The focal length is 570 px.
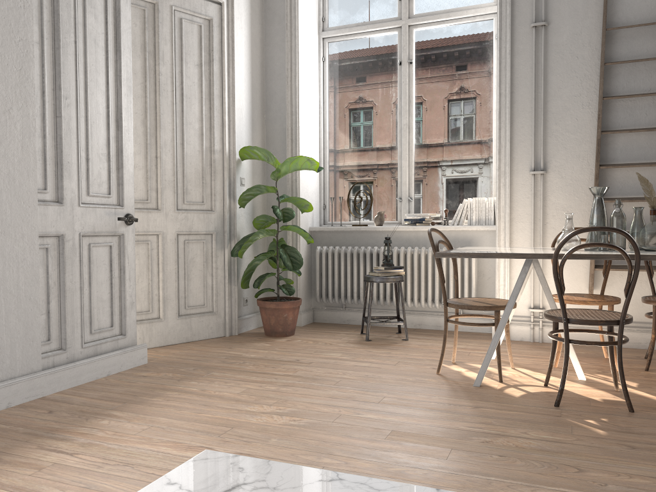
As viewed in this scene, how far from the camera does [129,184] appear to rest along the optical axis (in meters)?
3.80

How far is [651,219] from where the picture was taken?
10.5 ft

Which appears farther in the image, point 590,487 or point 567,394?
point 567,394

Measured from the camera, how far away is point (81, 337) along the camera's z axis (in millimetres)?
3430

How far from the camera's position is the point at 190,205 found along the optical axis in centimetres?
463

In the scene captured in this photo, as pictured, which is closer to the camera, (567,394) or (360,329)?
(567,394)

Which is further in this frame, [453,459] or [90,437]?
[90,437]

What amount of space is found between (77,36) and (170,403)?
223 centimetres

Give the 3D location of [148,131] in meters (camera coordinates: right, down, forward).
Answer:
(-1.37, -0.92, 4.36)

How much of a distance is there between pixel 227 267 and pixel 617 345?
3081 millimetres

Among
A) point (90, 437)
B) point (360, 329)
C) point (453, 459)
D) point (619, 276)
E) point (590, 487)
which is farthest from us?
point (360, 329)

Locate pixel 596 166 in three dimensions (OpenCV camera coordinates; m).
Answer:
(2.02, -0.63, 4.28)

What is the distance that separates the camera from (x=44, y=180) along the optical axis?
10.5ft

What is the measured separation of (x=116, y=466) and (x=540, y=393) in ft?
7.21

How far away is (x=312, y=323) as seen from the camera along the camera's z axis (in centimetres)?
552

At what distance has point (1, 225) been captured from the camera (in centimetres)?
291

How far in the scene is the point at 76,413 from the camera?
111 inches

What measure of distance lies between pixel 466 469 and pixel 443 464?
9 cm

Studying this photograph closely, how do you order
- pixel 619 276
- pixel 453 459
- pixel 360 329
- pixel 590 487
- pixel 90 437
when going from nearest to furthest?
pixel 590 487, pixel 453 459, pixel 90 437, pixel 619 276, pixel 360 329

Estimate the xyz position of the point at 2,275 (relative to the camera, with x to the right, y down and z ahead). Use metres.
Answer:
(-1.67, 0.12, 2.92)

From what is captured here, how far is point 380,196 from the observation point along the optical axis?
5575 millimetres

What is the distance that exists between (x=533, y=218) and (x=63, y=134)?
3431 millimetres

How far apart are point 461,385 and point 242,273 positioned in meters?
2.44
